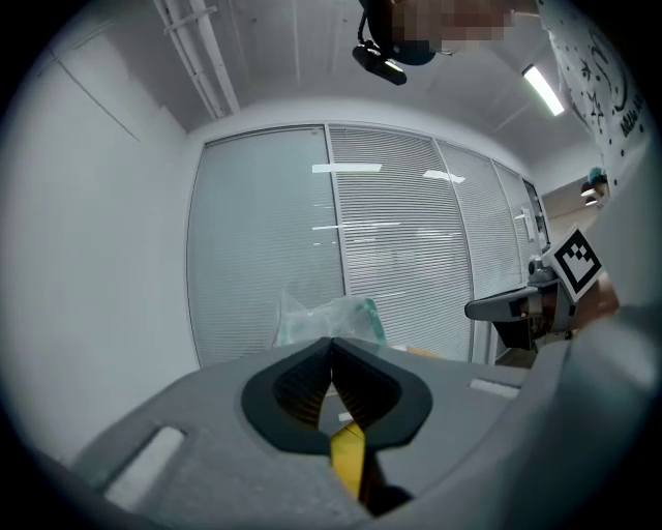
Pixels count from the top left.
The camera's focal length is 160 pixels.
Question: Quick one: the surface at column 299, row 297 nearer the lens than the surface at column 429, row 231? Answer yes or no.
Answer: yes

Question: Has the surface at column 465, row 297 got more than 1800 mm of space between it and the camera? Answer yes or no.
Answer: no

Question: What's the distance to the surface at column 412, row 259 from the camera position? Tell me briefly.
Answer: About 1054 mm from the camera.

Question: Does the surface at column 278, row 159 sit beyond the 2000 mm mark from the camera? Answer yes or no.
Answer: no

Question: Is the surface at column 246, row 149 less than 500 mm away from where the picture was taken? Answer yes or no.
Answer: no

